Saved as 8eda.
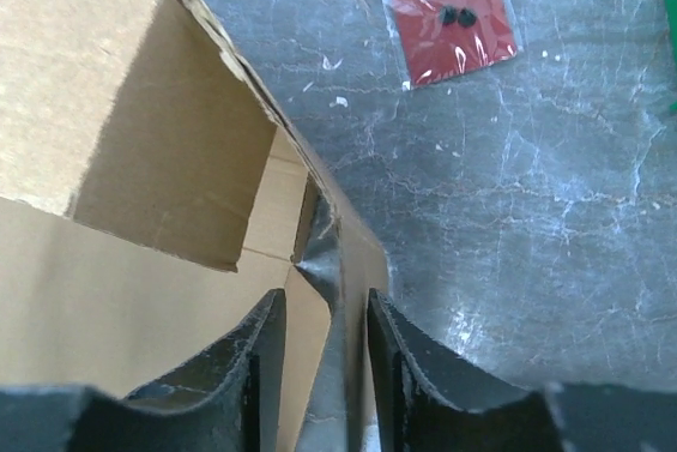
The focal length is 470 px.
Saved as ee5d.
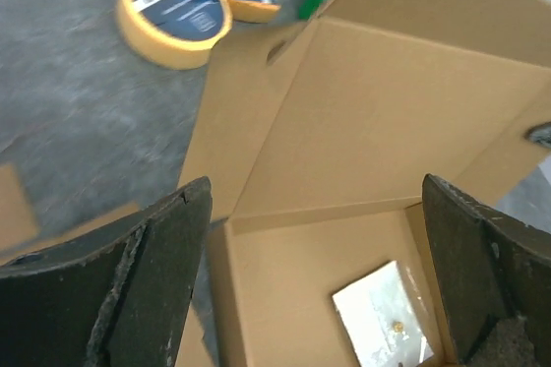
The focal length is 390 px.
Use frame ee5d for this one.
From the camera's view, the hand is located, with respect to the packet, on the left.
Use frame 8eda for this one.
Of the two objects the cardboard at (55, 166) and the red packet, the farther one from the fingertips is the red packet.
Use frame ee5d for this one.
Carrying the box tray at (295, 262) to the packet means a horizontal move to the right in the frame.
